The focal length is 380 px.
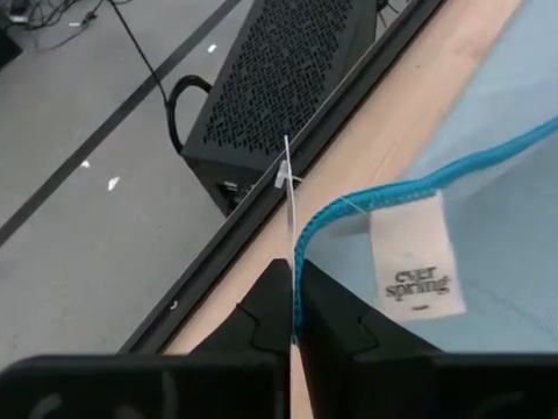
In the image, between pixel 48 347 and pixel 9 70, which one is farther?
pixel 9 70

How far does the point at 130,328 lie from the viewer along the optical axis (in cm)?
113.9

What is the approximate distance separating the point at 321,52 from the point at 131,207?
0.90m

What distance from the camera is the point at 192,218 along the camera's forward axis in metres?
1.27

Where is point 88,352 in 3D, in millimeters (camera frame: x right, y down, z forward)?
(-593, 444, 1128)

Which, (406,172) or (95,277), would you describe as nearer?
(406,172)

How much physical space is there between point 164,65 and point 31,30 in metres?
0.88

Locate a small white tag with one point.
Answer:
(416, 258)

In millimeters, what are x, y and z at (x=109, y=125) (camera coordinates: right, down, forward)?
(-699, -347, 1512)

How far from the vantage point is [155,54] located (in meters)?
1.65

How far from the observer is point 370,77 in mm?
325

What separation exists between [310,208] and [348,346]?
9.20 inches

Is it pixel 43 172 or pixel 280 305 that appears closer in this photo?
pixel 280 305

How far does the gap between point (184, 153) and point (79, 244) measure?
847 millimetres

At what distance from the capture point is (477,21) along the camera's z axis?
346 mm

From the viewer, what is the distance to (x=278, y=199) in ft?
0.95

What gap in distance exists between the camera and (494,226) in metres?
0.27

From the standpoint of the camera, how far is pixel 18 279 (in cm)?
127.6
